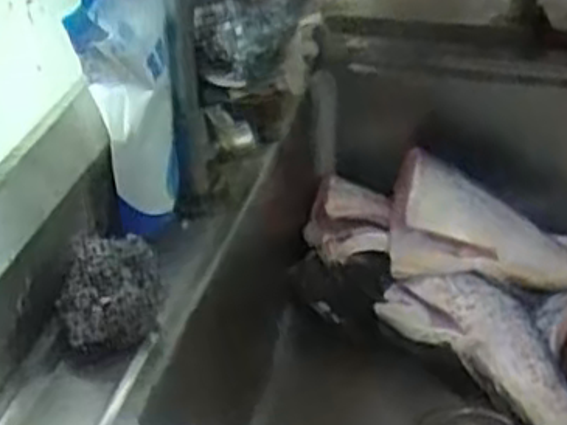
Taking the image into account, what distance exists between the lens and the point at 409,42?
3.602 ft

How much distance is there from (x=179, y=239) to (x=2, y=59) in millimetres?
199

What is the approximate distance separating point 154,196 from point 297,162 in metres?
0.30

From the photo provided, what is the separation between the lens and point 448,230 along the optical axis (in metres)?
0.95

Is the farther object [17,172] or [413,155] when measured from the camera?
[413,155]

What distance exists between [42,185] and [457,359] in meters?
0.43

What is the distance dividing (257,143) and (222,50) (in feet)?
0.37

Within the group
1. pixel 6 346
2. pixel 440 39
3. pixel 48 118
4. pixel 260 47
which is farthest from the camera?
pixel 440 39

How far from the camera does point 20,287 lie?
0.63 metres

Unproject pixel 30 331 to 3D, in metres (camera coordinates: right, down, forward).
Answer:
(-0.165, 0.077, 0.645)

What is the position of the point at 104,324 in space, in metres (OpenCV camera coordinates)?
(-0.113, 0.071, 0.624)

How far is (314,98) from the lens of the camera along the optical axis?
1.01 metres

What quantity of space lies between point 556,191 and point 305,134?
295 millimetres

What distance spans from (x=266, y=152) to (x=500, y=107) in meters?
0.33

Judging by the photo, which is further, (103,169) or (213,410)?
(213,410)

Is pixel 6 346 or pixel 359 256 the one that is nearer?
pixel 6 346

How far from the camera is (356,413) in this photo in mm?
945

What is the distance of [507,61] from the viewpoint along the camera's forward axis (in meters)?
1.05

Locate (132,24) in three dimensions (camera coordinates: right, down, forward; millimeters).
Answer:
(-108, -135, 696)

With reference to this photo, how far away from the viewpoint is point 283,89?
0.90m

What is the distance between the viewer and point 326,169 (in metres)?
1.09

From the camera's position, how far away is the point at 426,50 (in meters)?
1.08

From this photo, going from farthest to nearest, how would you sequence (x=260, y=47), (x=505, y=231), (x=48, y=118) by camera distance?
(x=505, y=231)
(x=260, y=47)
(x=48, y=118)
